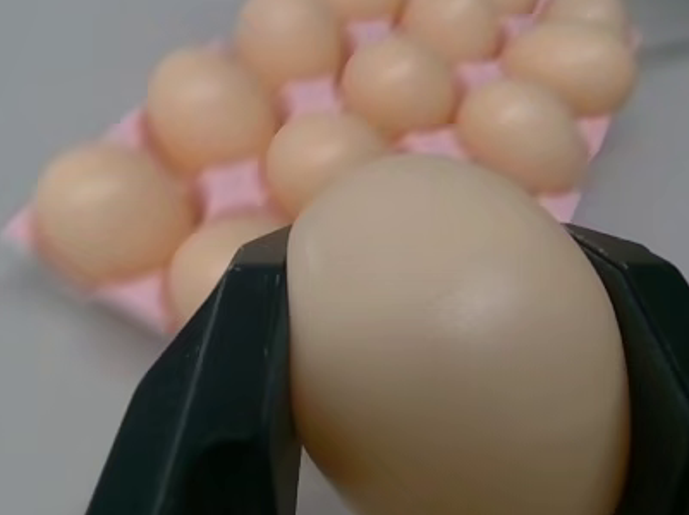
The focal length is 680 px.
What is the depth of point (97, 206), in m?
0.167
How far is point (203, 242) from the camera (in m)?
0.163
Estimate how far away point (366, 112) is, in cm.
21.1
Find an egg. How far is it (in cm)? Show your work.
Position in the image: (114, 215)
Opposite edges: (52, 162), (156, 266)
Span in pixels = sqrt((156 - 52)**2 + (266 - 162)**2) = 147 px
Physical span ~ 3.7 cm
Distance = focal length * physical span / span in pixels = 680 * 3.7 / 147 = 17.1 cm
